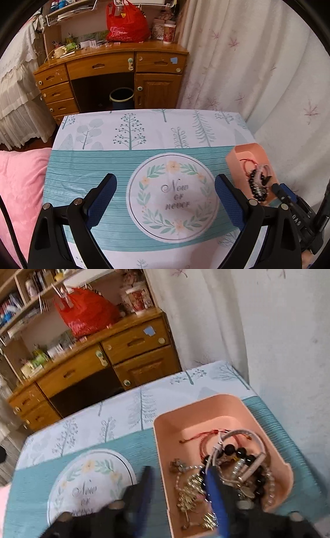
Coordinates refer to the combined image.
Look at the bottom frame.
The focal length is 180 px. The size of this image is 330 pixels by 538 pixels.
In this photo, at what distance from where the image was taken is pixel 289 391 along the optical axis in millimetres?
185

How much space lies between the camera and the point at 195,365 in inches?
25.41

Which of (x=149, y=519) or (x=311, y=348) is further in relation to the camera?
(x=149, y=519)

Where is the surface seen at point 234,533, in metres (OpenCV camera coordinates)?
(0.029, 0.054, 0.056)

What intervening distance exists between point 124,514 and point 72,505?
0.826ft

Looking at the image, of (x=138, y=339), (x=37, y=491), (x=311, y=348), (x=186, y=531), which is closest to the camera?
(x=311, y=348)

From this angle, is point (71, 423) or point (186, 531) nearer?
point (186, 531)

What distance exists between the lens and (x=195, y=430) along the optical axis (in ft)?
0.90

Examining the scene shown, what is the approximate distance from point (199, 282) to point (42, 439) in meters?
0.63

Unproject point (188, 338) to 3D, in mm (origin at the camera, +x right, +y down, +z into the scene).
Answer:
(77, -224, 577)

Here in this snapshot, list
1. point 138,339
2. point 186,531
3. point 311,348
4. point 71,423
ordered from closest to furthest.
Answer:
point 311,348, point 186,531, point 71,423, point 138,339

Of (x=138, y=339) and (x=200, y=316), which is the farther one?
(x=138, y=339)

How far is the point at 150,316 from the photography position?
2.661ft

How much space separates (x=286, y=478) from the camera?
0.455 ft

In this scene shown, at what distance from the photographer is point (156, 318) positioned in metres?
0.82

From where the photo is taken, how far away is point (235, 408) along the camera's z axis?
24.9cm

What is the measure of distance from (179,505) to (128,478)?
0.10 metres

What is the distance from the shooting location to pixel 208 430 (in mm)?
267

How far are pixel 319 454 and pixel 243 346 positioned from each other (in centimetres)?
28.4

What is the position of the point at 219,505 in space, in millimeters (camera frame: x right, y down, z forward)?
(27, 51, 76)

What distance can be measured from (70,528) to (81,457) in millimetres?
298

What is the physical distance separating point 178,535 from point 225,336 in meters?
0.41

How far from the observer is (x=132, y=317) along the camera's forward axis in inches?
37.28
